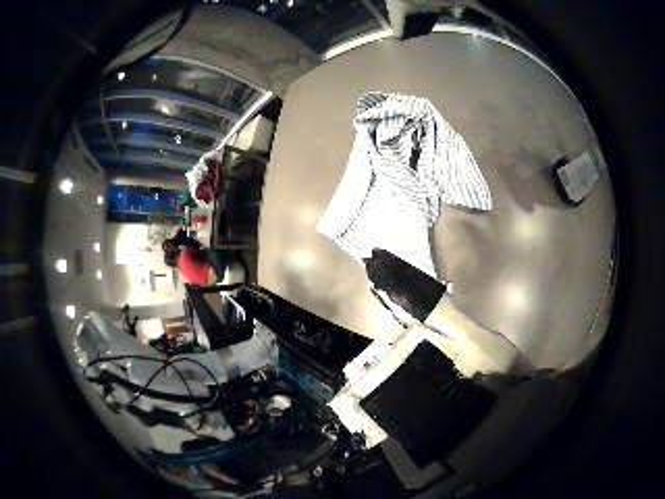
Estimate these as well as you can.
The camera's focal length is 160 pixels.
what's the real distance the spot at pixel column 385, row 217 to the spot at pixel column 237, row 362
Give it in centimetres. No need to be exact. ~53cm
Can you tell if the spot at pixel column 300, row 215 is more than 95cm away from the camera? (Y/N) N
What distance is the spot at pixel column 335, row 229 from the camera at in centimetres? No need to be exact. ~34cm
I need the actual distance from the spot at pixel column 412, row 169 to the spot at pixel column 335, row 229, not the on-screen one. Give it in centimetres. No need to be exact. ~19cm
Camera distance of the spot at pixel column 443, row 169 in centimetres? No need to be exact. ~20cm
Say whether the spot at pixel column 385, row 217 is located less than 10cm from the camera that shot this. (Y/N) N
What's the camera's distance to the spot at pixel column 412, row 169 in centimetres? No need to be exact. ~23cm
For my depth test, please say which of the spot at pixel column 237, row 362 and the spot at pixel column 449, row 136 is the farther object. The spot at pixel column 237, row 362
